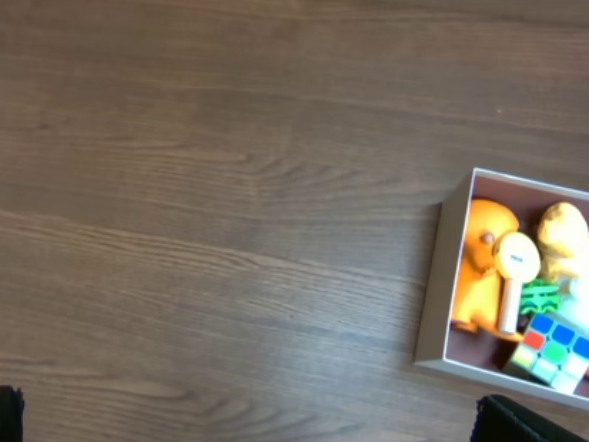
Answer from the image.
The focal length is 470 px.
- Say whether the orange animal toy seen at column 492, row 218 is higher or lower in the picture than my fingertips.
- higher
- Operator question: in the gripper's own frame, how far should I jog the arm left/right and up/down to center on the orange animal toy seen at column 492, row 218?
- 24.4 cm to the right, 10.8 cm down
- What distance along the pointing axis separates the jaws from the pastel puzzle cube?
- approximately 27.0 cm
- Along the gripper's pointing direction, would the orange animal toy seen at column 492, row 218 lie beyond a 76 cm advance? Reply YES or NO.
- NO
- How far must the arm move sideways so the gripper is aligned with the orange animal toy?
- 24.4 cm to the right
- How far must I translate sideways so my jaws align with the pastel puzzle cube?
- 28.2 cm to the right
